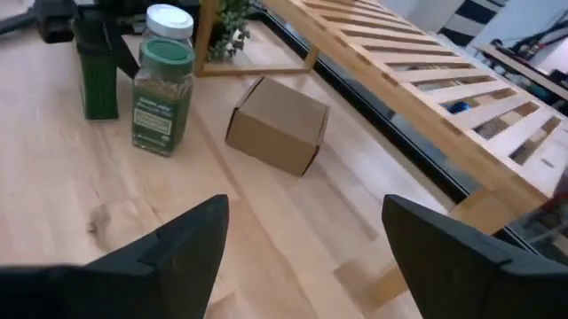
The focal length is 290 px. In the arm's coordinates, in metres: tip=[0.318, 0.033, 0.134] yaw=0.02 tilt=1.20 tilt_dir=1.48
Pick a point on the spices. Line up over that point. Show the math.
Spices: at (163, 105)
Going straight down, the gripper lands: below the image
Gap right in the image ≈ -0.098 m
Gap up in the image ≈ 0.152 m
Image right, in the arm's axes = (cos(yaw), sin(yaw)) = (cos(0.02), sin(0.02)) = (1.000, 0.020)
Image up, in the arm's axes = (-sin(yaw), cos(yaw)) = (-0.020, 1.000)
Move = gap right · image right + gap up · image up = -0.098 · (1.000, 0.020) + 0.152 · (-0.020, 1.000) = (-0.101, 0.150) m
New position = tip + move = (0.318, 0.033) + (-0.101, 0.150) = (0.217, 0.183) m
Distance to move = √((-0.101)² + 0.150²) = 0.181 m
Lined up to begin with (within 0.02 m)? 0.181 ≥ 0.02, so no
